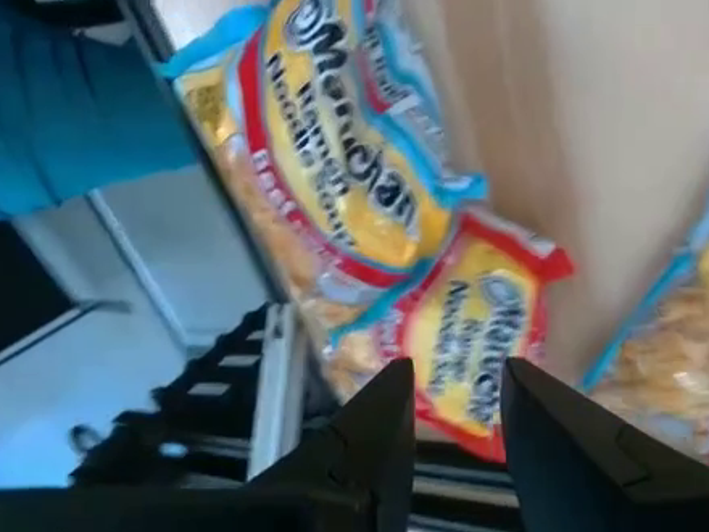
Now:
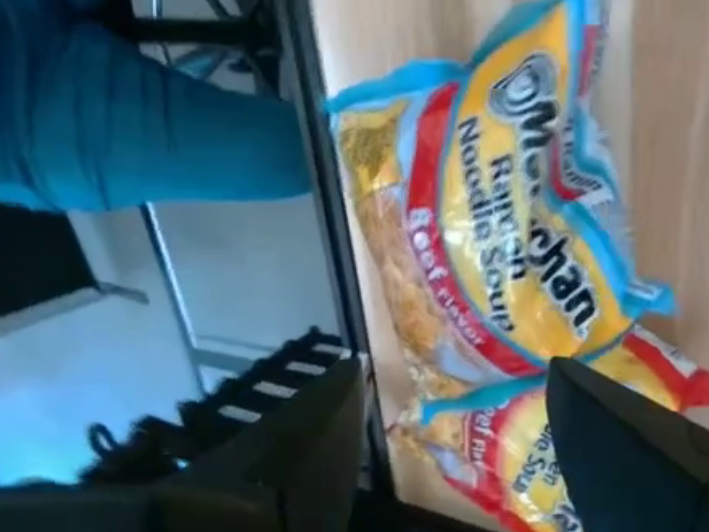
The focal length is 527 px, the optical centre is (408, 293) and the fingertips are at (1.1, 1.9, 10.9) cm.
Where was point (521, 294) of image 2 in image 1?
[350, 209]
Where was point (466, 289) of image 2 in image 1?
[312, 216]
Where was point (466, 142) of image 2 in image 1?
[276, 79]
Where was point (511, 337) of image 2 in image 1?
[361, 252]
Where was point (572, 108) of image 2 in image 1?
[366, 25]
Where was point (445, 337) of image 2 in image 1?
[316, 267]
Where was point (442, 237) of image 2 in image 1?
[281, 173]
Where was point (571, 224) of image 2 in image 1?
[385, 135]
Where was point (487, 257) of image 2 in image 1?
[317, 182]
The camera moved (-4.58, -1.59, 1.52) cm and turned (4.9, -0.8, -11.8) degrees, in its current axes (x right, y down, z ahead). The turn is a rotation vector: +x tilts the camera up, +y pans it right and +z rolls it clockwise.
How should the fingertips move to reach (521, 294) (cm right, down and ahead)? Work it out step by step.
Same point in image 1: (350, 209)
Lens distortion: small
Without the rotation = (350, 209) rotated by (-4.9, 0.8, 11.8) degrees = (372, 245)
Shift in x = 372 - 521 = -149 px
Pixels from centre = 372 - 408 = -36 px
Depth = (focal length * move right - pixels from centre * move ahead) / shift = (527 * (-4.58) - (-36) * 1.52) / (-149) = (-2413.66 - (-54.72)) / (-149) = -2358.94 / (-149) = 15.8 cm
Right of the camera = (x - centre x) * depth / focal length = (521 - 408) * 15.8 / 527 = 3.4 cm
Down from the camera = (y - centre y) * depth / focal length = (294 - 293) * 15.8 / 527 = 0.0 cm
Offset = (right, down, depth) - fingertips = (3.4, 0.0, 15.8) - (1.1, 1.9, 10.9) = (2.3, -1.9, 4.9) cm
Between the fingers? no
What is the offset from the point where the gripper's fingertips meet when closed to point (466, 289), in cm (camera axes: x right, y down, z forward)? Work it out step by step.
Same point in image 1: (312, 216)
Lens distortion: small
Without the rotation = (312, 216) rotated by (-4.9, 0.8, 11.8) degrees = (333, 244)
Shift in x = 333 - 466 = -133 px
Pixels from centre = 333 - 408 = -75 px
Depth = (focal length * move right - pixels from centre * move ahead) / shift = (527 * (-4.58) - (-75) * 1.52) / (-133) = (-2413.66 - (-114)) / (-133) = -2299.66 / (-133) = 17.3 cm
Right of the camera = (x - centre x) * depth / focal length = (466 - 408) * 17.3 / 527 = 1.9 cm
Down from the camera = (y - centre y) * depth / focal length = (289 - 293) * 17.3 / 527 = -0.1 cm
Offset = (right, down, depth) - fingertips = (1.9, -0.1, 17.3) - (1.1, 1.9, 10.9) = (0.8, -2.0, 6.4) cm
Between the fingers? no
